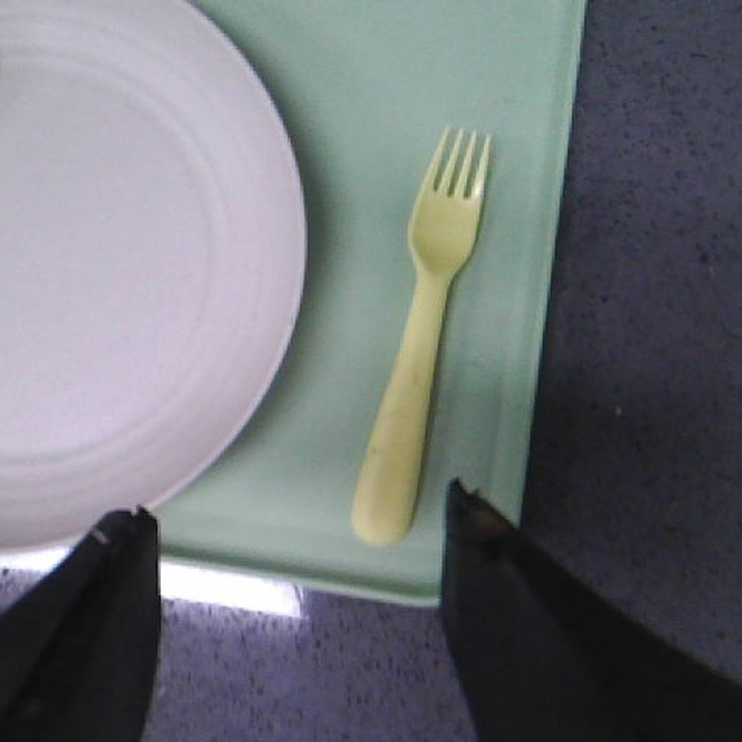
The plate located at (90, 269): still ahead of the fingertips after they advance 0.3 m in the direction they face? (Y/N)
N
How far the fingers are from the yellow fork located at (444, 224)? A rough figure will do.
About 20 cm
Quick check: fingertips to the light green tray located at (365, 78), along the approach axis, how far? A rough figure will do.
About 23 cm
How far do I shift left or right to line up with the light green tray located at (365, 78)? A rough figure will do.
3 cm right
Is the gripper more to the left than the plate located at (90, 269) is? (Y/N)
N
